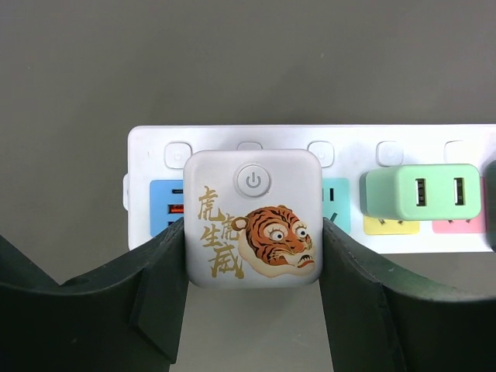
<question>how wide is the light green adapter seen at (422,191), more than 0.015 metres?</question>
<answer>yep</answer>
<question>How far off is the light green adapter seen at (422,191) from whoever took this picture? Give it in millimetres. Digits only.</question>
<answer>139</answer>
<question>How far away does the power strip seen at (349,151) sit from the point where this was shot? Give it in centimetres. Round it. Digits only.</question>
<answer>17</answer>
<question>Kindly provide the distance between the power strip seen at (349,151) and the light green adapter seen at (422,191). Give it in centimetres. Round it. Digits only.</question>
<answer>4</answer>
